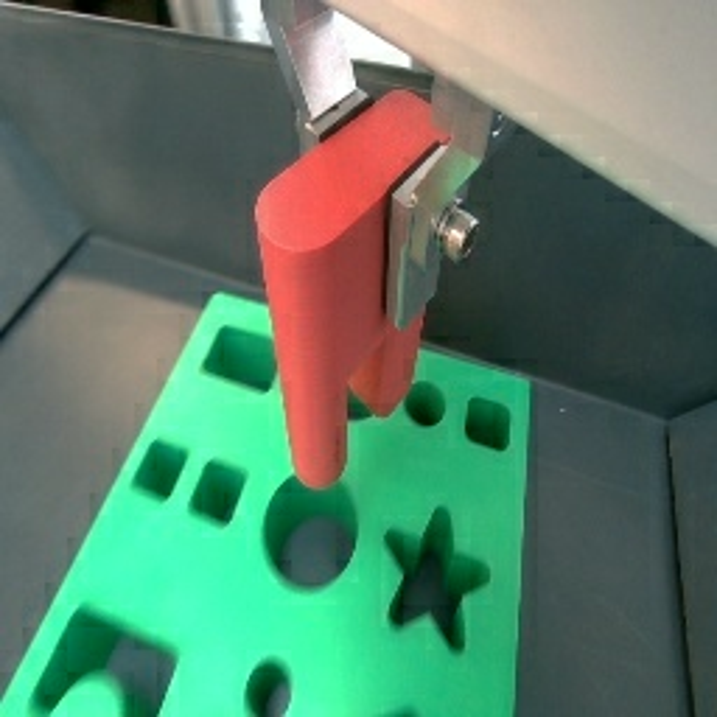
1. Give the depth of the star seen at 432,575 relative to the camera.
Its depth is about 27.0 cm.
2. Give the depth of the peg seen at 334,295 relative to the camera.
Its depth is about 11.5 cm.
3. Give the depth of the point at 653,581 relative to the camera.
Its depth is about 27.0 cm.
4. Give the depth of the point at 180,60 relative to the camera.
Its depth is about 31.3 cm.
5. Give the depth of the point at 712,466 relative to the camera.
Its depth is about 27.9 cm.
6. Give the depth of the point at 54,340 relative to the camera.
Its depth is about 37.7 cm.
